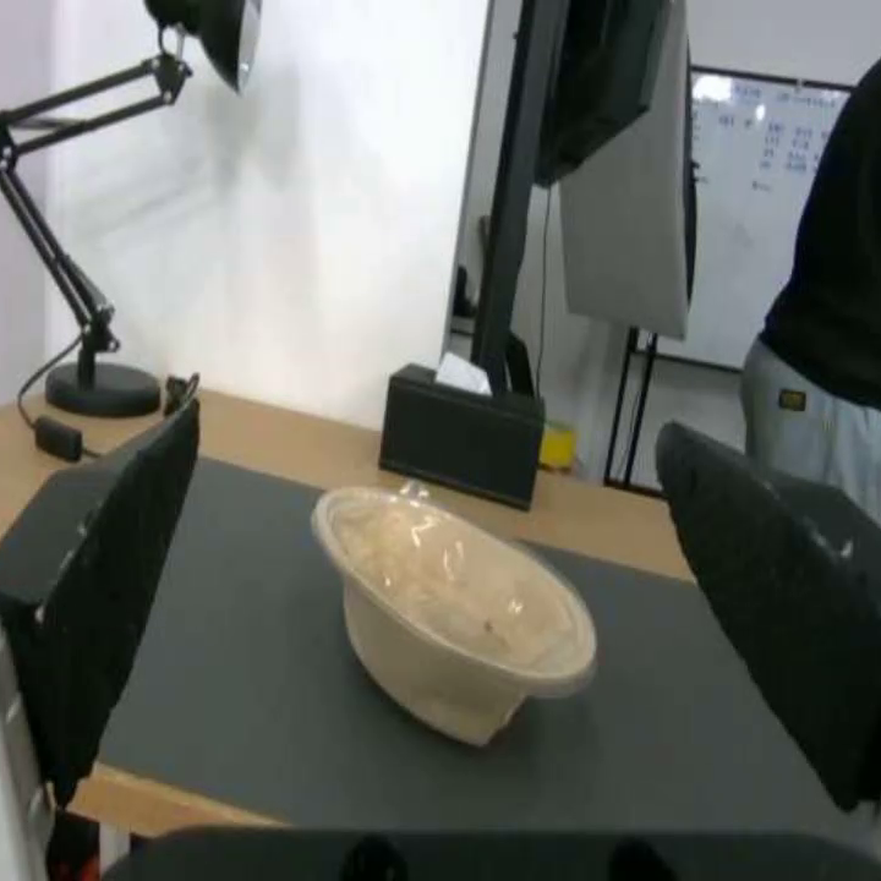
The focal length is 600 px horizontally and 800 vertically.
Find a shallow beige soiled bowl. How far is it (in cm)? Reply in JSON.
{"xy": [454, 611], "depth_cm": 43.9}
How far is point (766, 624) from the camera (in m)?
0.10
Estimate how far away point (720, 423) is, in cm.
286.0
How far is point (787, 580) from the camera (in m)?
0.09
